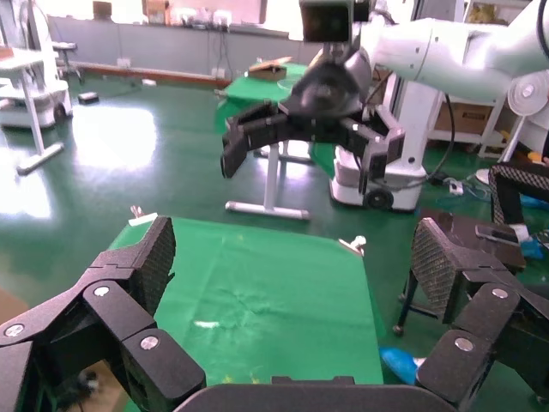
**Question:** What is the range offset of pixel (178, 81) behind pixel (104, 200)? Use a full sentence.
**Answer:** Relative to the camera, pixel (178, 81) is deeper than pixel (104, 200) by 2.31 m.

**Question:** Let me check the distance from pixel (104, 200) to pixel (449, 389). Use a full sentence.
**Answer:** Taking depth into account, pixel (104, 200) and pixel (449, 389) are 2.41 m apart.

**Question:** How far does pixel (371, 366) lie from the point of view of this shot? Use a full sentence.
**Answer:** By my estimate, pixel (371, 366) is 0.62 m from the camera.

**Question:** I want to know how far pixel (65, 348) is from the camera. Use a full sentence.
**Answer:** The distance between the lens and pixel (65, 348) is 0.09 m.

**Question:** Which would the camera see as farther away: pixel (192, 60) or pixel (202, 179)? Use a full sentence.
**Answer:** Of pixel (192, 60) and pixel (202, 179), the one with the larger depth is pixel (192, 60).

